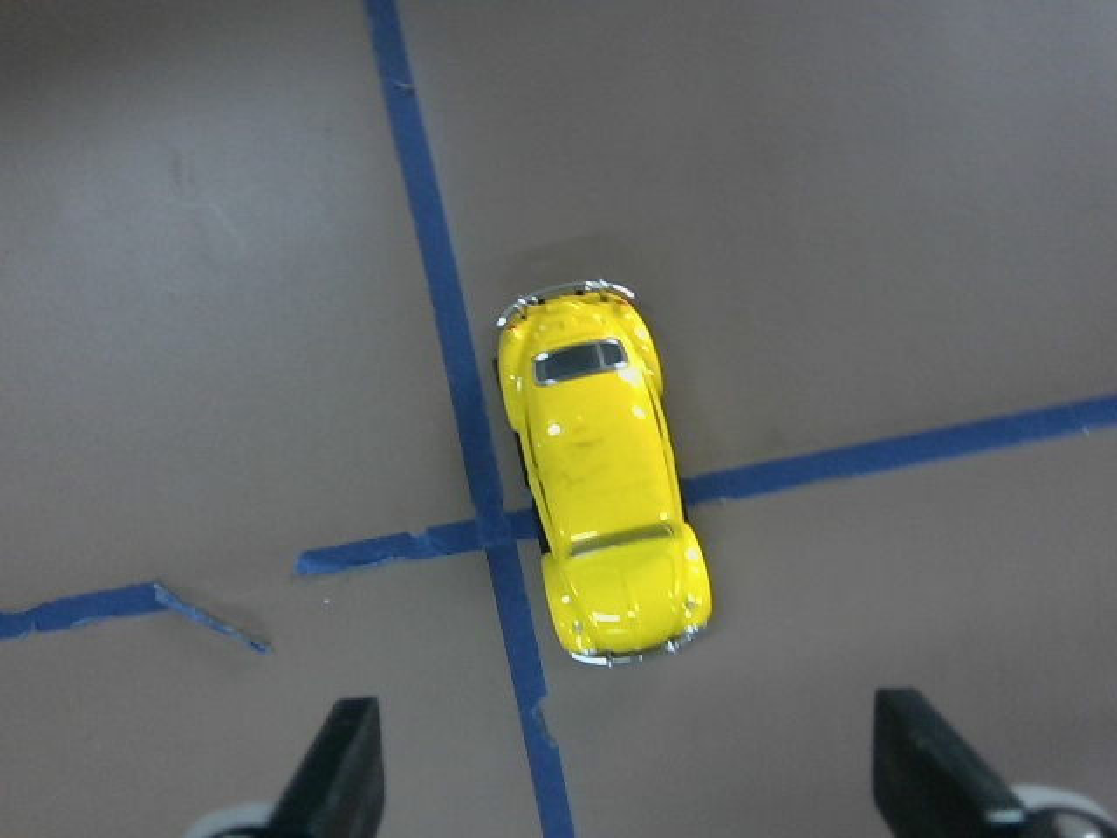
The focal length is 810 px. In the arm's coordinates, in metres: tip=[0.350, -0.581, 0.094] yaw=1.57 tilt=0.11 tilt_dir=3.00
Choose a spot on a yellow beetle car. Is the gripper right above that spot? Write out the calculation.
Yellow beetle car: at (625, 580)
Going straight down, the gripper lands at: (603, 631)
Offset right in the image ≈ 0.006 m
Offset up in the image ≈ 0.015 m
Image right, in the arm's axes = (cos(yaw), sin(yaw)) = (cos(1.57), sin(1.57)) = (0.001, 1.000)
Image up, in the arm's axes = (-sin(yaw), cos(yaw)) = (-1.000, 0.001)
Move = offset right · image right + offset up · image up = 0.006 · (0.001, 1.000) + 0.015 · (-1.000, 0.001) = (-0.015, 0.006) m
Goal = tip + move = (0.350, -0.581) + (-0.015, 0.006) = (0.335, -0.575) m
Distance to move = √((-0.015)² + 0.006²) = 0.016 m
Lined up (within 0.02 m)? 0.016 < 0.02, so yes
